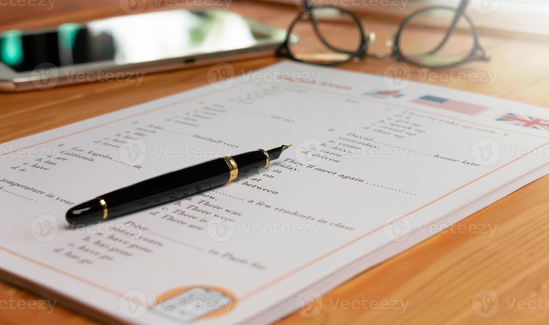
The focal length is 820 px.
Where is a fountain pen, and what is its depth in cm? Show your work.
Location: (173, 185)
Endpoints: (66, 218), (290, 144)
Span in the image = √((290 − 66)² + (218 − 144)²) = 236 px
Physical span ≈ 11.2 cm
Depth = focal length × physical span / span in the image = 820 × 11.2 / 236 = 38.9 cm
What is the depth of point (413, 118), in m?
0.493
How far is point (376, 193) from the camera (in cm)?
39.7
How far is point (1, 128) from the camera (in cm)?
49.1
